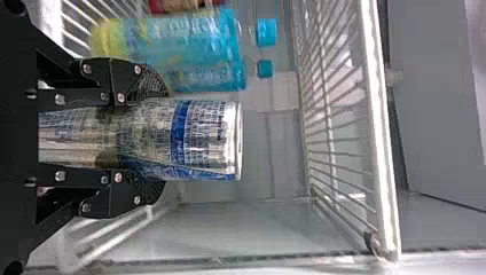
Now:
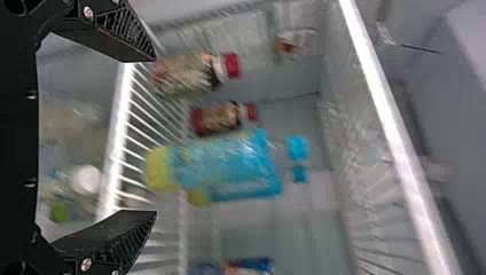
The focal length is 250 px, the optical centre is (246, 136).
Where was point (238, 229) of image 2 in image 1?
hidden
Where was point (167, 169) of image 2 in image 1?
[119, 47]
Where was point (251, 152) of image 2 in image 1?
[216, 32]
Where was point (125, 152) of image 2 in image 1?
[64, 20]
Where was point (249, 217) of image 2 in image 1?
hidden
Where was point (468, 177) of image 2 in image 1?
[417, 83]
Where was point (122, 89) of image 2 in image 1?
out of view
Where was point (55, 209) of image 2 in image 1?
out of view
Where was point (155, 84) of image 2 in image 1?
out of view
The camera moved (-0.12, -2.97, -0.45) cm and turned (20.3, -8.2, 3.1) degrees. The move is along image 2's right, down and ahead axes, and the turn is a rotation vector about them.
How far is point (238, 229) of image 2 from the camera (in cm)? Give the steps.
Same point in image 1: hidden, so can't triangulate
Depth by eye ≈ 54.1 cm
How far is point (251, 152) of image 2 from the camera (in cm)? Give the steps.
Same point in image 1: (216, 32)
Lens distortion: small
Without the rotation = (216, 32) rotated by (-20.3, 8.2, -3.1) degrees = (250, 127)
Shift in y = 127 − 152 = -25 px
Pixels from centre = 127 − 136 = -9 px
Depth = (focal length × move down − pixels from centre × move ahead) / shift = (250 × (-2.97) − (-9) × (-0.45)) / (-25) = (-742.5 − 4.05) / (-25) = -746.55 / (-25) = 29.9 cm
